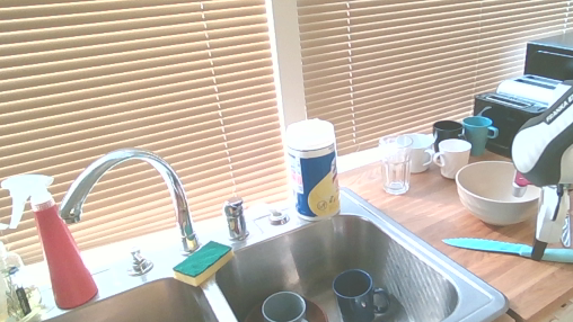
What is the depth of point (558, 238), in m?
0.73
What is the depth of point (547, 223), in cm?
72.6
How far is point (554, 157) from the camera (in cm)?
60.2
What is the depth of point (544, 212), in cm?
72.4
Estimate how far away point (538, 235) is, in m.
0.74
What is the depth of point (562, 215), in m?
0.71
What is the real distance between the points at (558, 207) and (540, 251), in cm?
17.3
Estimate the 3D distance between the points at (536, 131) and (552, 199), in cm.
16.5
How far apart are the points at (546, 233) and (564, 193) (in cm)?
7.5
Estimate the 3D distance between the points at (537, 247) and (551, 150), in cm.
31.4
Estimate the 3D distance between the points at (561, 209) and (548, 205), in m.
0.02
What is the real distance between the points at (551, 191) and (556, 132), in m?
0.20
